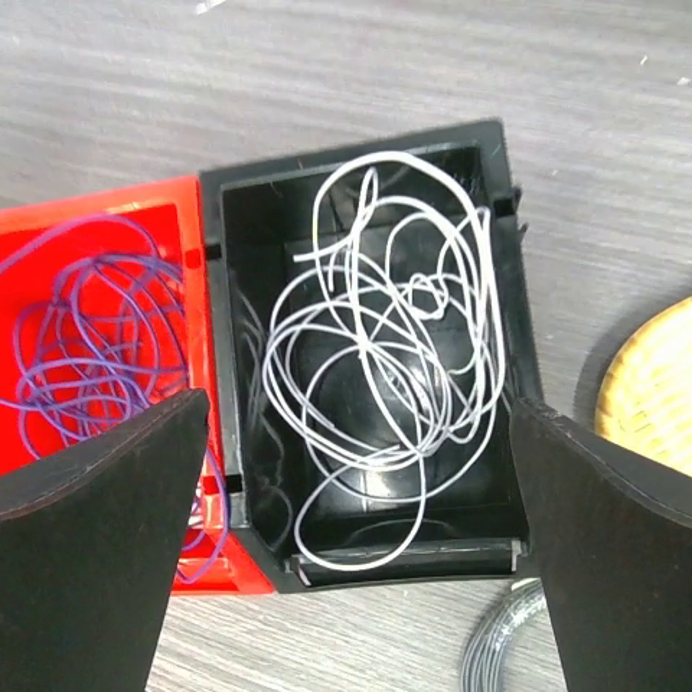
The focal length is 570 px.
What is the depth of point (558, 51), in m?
0.284
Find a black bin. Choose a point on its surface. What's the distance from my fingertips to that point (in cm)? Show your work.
Where the fingertips would meet: pixel (356, 413), depth ≈ 14.9 cm
Black bin: pixel (257, 205), depth ≈ 23.5 cm
Forward = object depth - fingertip depth = 23.5 - 14.9 = 8.6 cm
Right of the fingertips ≈ -4.3 cm
Down from the fingertips ≈ -7.6 cm
Total distance = √(forward² + right² + down²) = √(8.6² + (-4.3)² + (-7.6)²) = 12.3 cm
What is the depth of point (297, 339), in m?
0.288
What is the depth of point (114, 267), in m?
0.280
